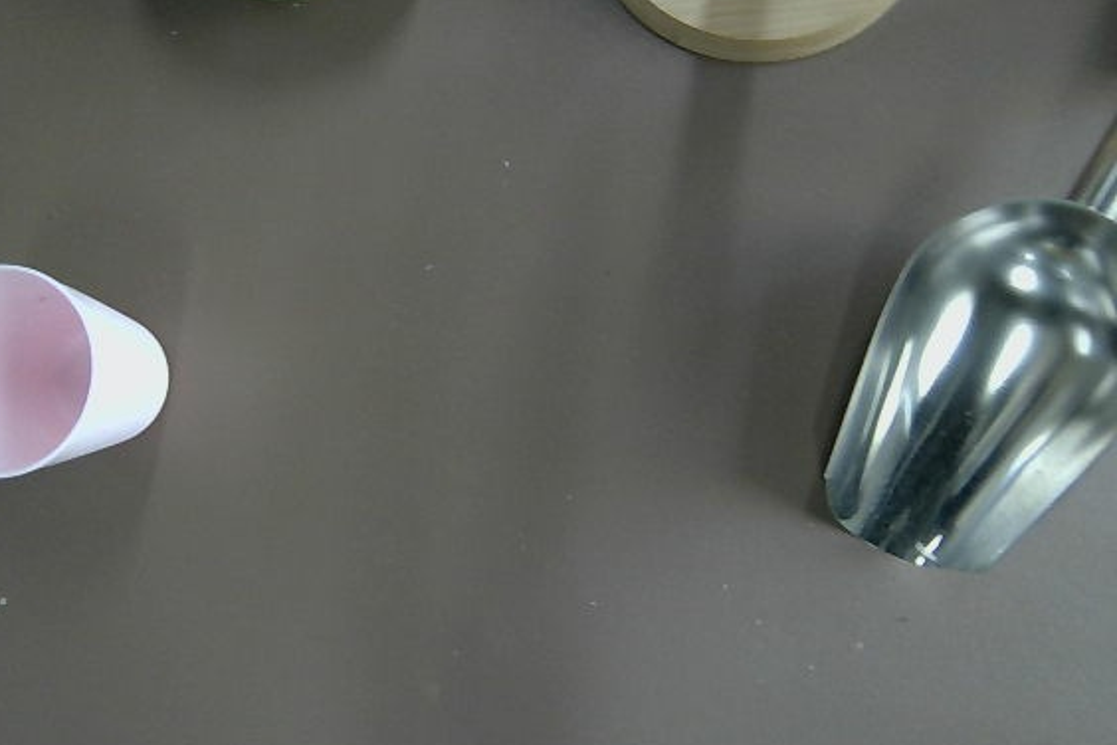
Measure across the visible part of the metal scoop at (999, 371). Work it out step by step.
True size ≈ 14.5 cm
Edges: (930, 564), (1060, 201)
Size in pixels = √((1060 − 930)² + (564 − 201)²) = 386 px
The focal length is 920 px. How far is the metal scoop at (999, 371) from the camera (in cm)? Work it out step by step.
Distance = focal length × true size / size in pixels = 920 × 14.5 / 386 = 34.6 cm
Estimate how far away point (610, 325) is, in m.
0.390
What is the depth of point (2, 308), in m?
0.360
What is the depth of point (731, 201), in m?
0.391
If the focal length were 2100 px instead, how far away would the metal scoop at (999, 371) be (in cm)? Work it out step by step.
Distance = focal length × true size / size in pixels = 2100 × 14.5 / 386 = 78.9 cm
